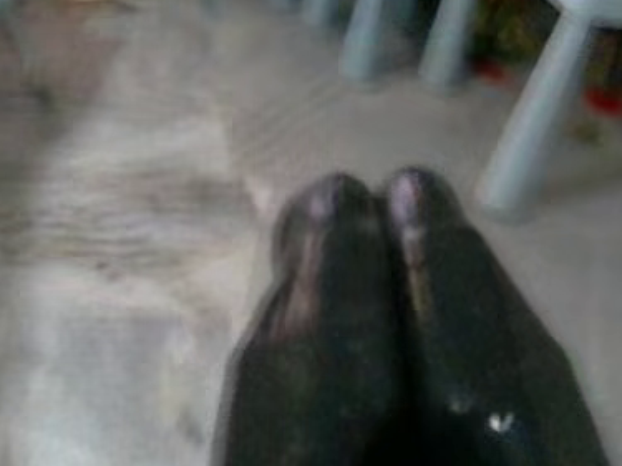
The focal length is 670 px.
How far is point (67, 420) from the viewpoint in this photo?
90.7cm

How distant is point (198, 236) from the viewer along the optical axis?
3.749 ft

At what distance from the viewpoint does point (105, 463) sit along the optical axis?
34.50 inches

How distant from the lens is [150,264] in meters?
1.089

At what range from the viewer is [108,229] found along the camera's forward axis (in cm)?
112.9

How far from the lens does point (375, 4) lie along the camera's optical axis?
1.409 metres

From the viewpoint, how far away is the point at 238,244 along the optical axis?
1137mm

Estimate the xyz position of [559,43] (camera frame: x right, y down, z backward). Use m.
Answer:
(0.400, -0.303, -1.045)

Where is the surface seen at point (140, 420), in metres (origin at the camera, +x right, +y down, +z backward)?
(-0.221, 0.241, -0.915)

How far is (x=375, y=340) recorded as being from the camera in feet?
0.211

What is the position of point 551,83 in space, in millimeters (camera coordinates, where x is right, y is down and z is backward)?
(398, -247, -1083)

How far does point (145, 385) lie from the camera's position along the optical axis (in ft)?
3.105

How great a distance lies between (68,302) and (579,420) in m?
1.036
